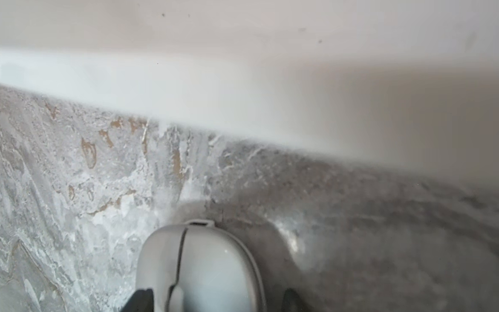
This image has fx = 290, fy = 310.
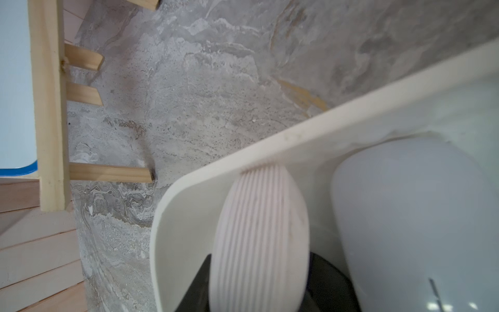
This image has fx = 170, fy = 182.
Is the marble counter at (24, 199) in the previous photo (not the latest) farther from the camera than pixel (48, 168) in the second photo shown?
Yes
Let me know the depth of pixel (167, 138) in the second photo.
About 7.4in
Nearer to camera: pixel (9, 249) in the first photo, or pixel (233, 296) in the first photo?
Pixel (233, 296) in the first photo
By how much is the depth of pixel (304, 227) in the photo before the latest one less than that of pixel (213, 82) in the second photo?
2.2in
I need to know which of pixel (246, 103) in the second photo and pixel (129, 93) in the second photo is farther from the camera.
Pixel (129, 93) in the second photo
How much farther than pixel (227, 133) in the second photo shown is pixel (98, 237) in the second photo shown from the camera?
About 6.3in
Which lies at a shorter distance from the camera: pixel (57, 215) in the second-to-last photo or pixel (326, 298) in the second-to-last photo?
Pixel (326, 298) in the second-to-last photo
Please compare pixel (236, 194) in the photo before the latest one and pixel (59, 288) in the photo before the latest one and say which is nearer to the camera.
Pixel (236, 194) in the photo before the latest one
